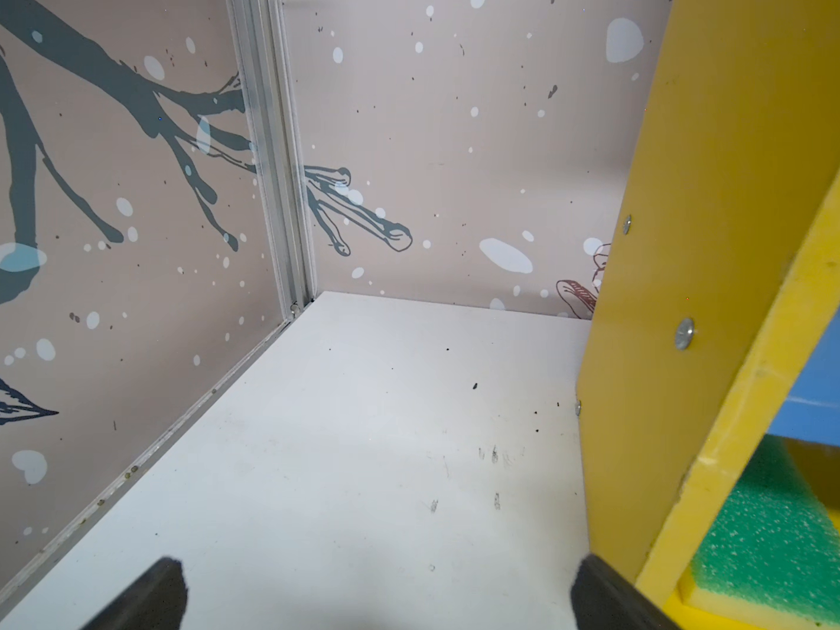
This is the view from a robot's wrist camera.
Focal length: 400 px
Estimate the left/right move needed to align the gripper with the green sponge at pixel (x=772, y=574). Right by 176 millimeters
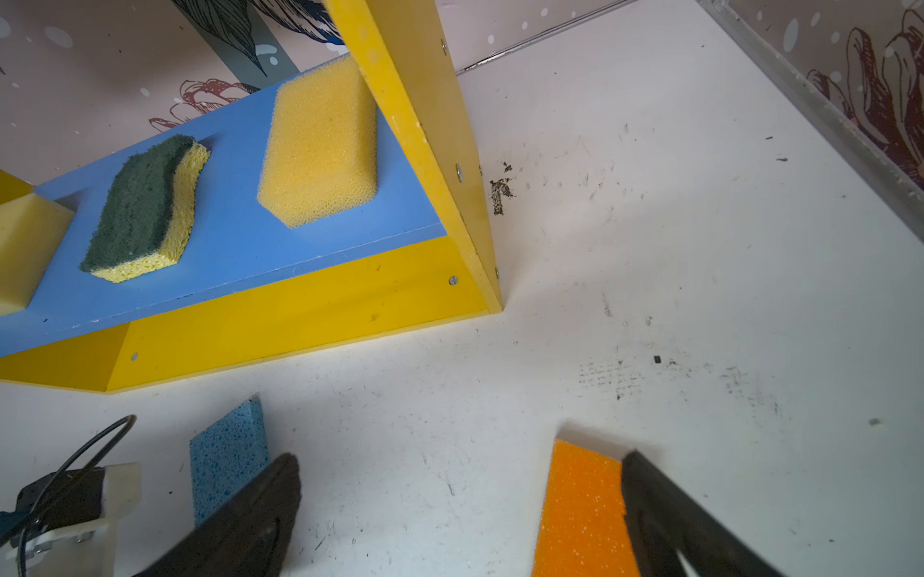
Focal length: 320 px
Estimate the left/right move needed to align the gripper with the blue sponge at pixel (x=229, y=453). Left by 226 millimeters
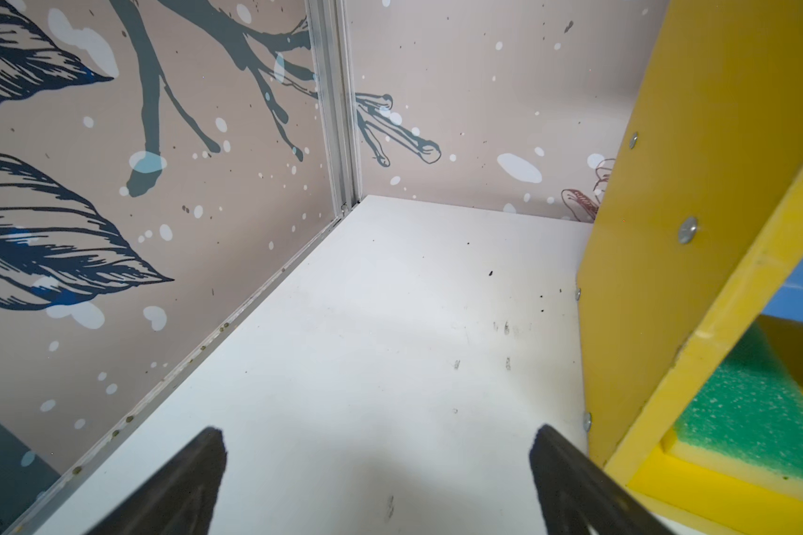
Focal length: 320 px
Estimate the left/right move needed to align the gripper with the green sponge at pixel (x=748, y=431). Right by 202 millimeters
